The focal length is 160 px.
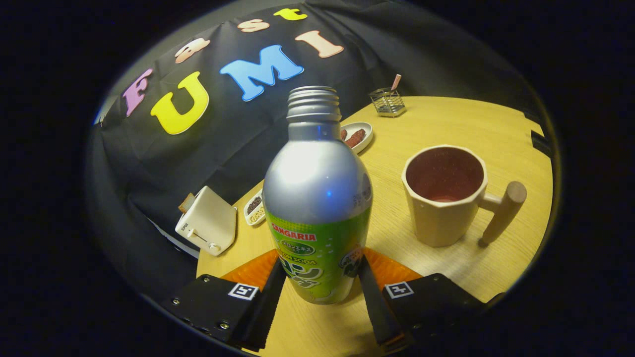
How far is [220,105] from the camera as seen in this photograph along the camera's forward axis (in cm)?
49.8

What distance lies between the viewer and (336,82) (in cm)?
64.8

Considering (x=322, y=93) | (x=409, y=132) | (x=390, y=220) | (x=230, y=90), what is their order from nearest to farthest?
(x=322, y=93) → (x=390, y=220) → (x=409, y=132) → (x=230, y=90)

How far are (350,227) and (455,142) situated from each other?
34.2cm

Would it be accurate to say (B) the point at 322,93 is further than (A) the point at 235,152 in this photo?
No

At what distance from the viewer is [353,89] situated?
0.69m

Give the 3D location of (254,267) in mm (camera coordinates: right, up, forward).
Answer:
(-51, -70, 99)

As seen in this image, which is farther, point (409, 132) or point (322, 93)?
point (409, 132)

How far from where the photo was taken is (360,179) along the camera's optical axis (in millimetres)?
81

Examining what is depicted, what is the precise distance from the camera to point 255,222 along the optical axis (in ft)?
1.24

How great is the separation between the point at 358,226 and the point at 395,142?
0.35 metres

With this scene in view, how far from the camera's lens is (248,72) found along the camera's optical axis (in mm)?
489

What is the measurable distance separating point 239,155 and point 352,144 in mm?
463

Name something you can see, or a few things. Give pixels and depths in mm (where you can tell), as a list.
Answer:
- cream faceted cup (444, 198): 170 mm
- bottle (317, 198): 72 mm
- small toaster (208, 220): 319 mm
- wooden table (472, 124)
- orange coaster (248, 270): 93 mm

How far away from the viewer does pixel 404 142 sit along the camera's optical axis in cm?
33.6

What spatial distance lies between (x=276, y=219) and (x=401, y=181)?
0.24 m

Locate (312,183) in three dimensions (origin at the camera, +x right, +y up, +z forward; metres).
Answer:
(-0.004, 0.001, 0.073)

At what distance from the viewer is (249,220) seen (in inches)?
15.59
